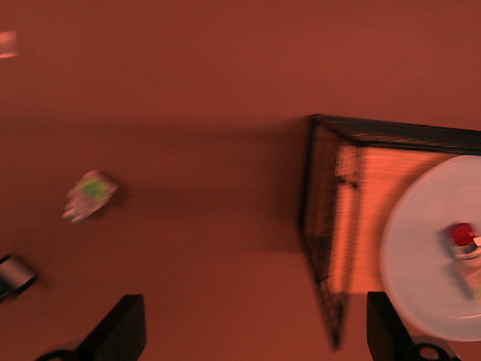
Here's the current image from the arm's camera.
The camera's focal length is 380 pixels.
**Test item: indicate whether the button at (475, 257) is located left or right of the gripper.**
Right

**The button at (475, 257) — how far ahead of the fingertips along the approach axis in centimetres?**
18.2cm

